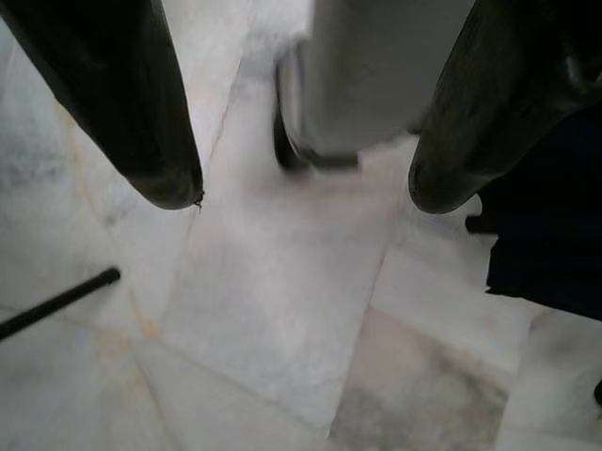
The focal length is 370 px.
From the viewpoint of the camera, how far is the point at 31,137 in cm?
55.4

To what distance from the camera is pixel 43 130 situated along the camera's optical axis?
55.6 cm

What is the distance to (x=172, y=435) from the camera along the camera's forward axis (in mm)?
576

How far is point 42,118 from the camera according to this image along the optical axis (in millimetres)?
556

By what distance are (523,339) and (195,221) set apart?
0.577 metres

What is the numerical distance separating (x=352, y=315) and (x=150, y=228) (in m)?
0.340

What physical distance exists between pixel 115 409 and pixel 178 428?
0.100 meters

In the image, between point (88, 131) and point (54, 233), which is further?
point (54, 233)

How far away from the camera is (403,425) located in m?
0.613

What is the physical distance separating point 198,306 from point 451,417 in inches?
17.83

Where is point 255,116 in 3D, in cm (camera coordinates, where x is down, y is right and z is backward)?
(-17.8, -7.1, -57.7)

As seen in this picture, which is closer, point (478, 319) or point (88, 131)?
point (88, 131)

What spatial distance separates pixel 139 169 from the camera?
74mm

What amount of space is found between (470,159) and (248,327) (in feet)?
1.784

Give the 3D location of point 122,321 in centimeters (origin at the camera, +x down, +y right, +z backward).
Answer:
(13.5, -27.0, -56.5)

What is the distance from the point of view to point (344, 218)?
1.953ft

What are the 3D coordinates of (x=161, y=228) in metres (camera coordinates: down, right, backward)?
(-0.006, -0.213, -0.570)

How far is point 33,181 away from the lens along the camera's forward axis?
554 mm

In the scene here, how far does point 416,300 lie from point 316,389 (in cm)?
21.4

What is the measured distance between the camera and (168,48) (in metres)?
0.073
